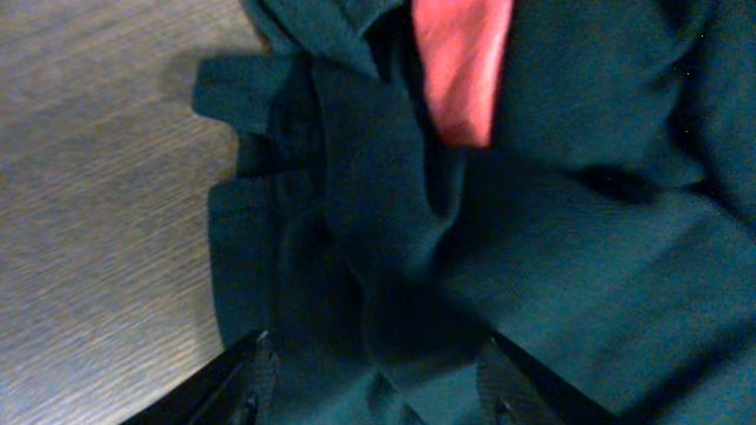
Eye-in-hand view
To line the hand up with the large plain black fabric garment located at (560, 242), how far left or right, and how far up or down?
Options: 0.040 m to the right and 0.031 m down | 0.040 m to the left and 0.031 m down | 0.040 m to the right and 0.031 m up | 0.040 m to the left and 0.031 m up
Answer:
0.040 m to the right and 0.031 m up
